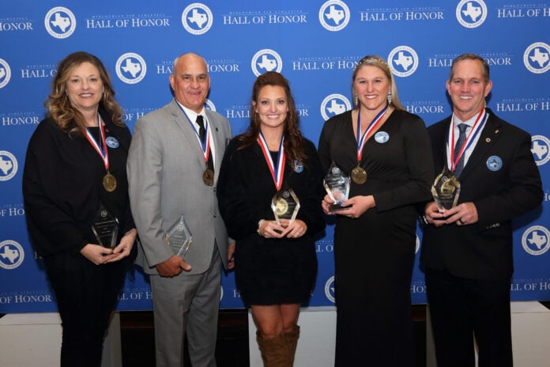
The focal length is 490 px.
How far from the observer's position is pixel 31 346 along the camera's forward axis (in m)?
3.60

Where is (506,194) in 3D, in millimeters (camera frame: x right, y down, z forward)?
(1294, 60, 2744)

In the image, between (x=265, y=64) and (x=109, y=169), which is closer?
(x=109, y=169)

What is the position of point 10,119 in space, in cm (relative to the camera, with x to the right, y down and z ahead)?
(-220, -53, 408)

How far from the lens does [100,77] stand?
276cm

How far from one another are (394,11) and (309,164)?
1932mm

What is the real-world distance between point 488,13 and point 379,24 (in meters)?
0.88

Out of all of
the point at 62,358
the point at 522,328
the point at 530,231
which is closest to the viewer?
the point at 62,358

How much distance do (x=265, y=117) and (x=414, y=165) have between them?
0.87m

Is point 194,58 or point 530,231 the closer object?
point 194,58

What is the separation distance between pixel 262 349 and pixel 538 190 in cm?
183

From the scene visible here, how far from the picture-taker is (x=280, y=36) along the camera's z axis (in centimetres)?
402

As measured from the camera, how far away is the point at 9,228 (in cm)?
421

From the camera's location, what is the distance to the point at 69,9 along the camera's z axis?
396cm

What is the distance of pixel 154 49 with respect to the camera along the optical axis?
402 cm

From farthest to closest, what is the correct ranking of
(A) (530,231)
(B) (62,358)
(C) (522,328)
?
(A) (530,231)
(C) (522,328)
(B) (62,358)

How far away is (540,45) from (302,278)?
9.39 feet

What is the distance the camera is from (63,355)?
269 cm

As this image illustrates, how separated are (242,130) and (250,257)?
65.2 inches

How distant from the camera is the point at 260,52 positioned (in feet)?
13.2

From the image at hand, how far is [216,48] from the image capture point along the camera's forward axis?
4023 millimetres

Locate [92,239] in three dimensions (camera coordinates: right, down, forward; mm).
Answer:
(-981, 300, 2641)
